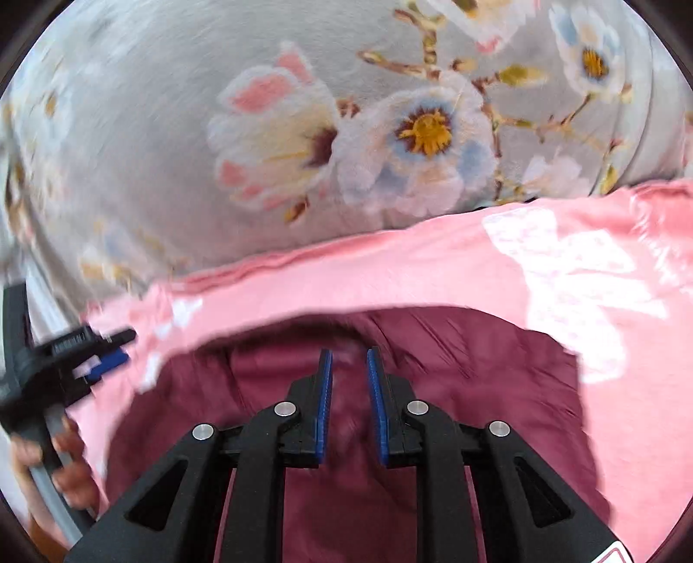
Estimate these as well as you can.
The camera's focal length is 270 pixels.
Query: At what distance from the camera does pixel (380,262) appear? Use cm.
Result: 34
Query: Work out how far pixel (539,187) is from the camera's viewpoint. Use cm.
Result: 31
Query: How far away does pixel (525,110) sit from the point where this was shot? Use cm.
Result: 23
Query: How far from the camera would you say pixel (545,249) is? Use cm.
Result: 26
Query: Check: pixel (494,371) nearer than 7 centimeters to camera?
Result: No
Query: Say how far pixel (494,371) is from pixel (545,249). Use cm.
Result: 19
